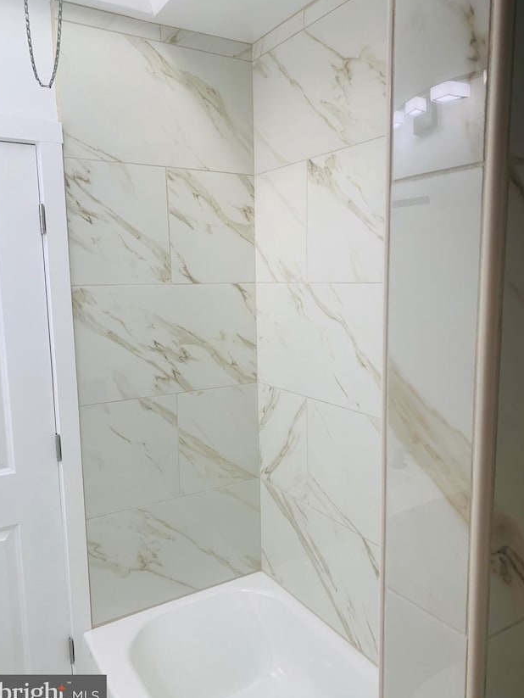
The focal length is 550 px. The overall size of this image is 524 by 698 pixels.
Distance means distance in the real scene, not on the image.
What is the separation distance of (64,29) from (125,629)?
1971 millimetres

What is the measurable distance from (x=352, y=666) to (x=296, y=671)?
12.4 inches

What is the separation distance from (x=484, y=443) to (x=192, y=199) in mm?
1603

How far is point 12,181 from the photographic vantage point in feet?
5.50

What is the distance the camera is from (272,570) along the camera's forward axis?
7.18 feet

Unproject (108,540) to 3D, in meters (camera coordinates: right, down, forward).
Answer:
(-0.53, 0.66, 1.90)

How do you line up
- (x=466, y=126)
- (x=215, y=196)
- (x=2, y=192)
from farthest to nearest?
(x=215, y=196) → (x=2, y=192) → (x=466, y=126)

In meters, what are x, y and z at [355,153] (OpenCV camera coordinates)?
(0.27, -0.56, 1.58)

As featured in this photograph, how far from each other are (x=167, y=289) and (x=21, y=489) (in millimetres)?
818

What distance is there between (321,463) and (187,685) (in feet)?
2.97

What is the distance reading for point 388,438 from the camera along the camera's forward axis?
685mm

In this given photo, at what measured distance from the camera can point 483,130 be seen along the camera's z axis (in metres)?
0.55

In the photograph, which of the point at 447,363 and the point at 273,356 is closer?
the point at 447,363

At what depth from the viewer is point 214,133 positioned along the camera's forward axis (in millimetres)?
1981

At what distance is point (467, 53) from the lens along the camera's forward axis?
0.56 meters

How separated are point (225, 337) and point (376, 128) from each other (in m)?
0.92

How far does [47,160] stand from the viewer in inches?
66.7

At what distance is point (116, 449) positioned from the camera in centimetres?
189

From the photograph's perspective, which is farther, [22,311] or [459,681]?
[22,311]

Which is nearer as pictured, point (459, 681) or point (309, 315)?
point (459, 681)

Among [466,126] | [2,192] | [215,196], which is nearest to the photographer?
[466,126]

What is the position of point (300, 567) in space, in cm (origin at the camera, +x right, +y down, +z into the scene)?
(14, 79, 199)

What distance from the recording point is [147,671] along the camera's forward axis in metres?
1.84
